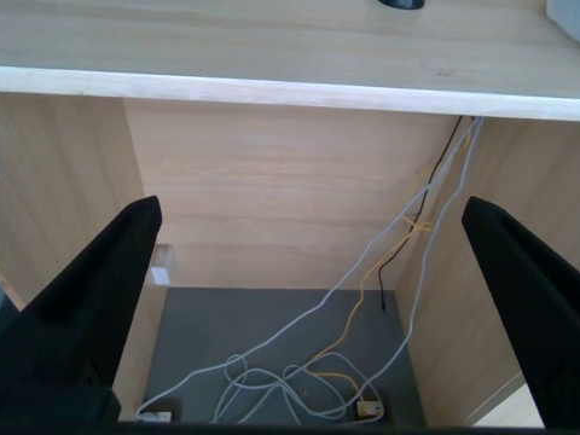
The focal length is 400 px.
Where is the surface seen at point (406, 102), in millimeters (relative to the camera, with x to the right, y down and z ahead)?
(84, -82, 287)

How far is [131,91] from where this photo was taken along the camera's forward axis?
0.27m

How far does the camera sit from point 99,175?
68.5cm

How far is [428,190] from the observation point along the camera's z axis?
947mm

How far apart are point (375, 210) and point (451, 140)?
0.25 metres

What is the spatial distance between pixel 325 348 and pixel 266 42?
0.96 m

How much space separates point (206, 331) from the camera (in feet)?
3.66

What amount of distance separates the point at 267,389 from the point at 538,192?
78.3 centimetres

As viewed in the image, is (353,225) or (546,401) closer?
(546,401)

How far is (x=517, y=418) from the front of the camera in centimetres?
80.9

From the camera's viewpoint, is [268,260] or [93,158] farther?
[268,260]

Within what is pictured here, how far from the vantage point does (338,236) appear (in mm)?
1079

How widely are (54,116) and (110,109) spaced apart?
17.7 cm

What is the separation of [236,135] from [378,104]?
1.898 ft

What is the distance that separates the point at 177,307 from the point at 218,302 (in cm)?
11.9

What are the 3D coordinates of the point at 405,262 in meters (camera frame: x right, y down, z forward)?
(0.333, 0.133, 1.142)

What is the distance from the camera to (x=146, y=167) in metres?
0.87

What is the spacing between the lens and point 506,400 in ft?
2.41

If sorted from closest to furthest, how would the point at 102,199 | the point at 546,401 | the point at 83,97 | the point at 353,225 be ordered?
the point at 546,401
the point at 83,97
the point at 102,199
the point at 353,225

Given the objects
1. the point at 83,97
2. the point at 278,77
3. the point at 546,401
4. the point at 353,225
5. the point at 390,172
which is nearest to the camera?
the point at 546,401

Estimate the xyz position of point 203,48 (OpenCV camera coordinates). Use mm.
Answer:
(-65, -127, 301)

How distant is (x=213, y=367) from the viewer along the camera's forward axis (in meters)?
1.05

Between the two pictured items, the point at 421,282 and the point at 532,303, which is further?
the point at 421,282
